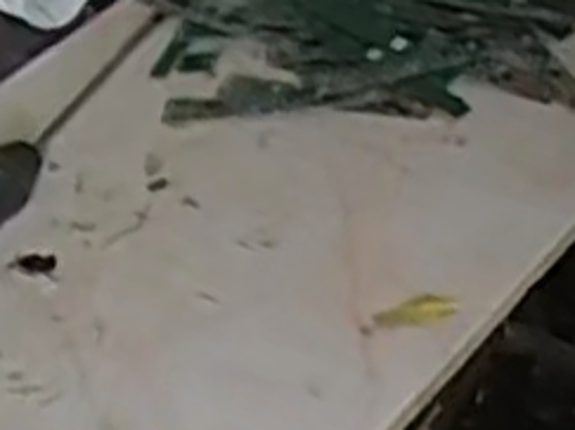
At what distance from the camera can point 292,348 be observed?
538 mm

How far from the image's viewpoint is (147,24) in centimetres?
71.5

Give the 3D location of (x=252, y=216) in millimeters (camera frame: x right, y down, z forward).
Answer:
(-14, 1, 600)

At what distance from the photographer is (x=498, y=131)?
24.11 inches

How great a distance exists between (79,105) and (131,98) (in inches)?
0.96

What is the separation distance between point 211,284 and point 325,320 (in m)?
0.054

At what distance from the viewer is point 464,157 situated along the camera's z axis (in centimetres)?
60.6

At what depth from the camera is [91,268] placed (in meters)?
0.596

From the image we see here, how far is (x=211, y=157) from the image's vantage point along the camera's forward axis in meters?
0.636

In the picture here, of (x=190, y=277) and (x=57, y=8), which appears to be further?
(x=57, y=8)

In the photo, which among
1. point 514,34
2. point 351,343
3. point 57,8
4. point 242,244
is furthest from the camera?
point 57,8

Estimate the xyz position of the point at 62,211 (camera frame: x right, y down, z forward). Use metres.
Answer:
(-0.094, -0.001, 0.625)

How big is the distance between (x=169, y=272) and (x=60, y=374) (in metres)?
0.063

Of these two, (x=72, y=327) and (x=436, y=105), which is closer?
(x=72, y=327)

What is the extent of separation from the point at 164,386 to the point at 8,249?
11.4 cm

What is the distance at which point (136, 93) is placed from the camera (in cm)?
68.1

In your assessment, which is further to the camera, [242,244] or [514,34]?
[514,34]

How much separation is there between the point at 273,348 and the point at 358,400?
4.4 cm

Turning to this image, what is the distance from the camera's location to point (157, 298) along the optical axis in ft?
1.888

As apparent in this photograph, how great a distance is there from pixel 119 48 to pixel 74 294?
0.162m

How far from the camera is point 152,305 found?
22.57 inches

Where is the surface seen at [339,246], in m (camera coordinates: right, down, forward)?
(0.020, 0.013, 0.578)

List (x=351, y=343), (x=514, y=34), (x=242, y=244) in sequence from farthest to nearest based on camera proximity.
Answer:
(x=514, y=34) → (x=242, y=244) → (x=351, y=343)
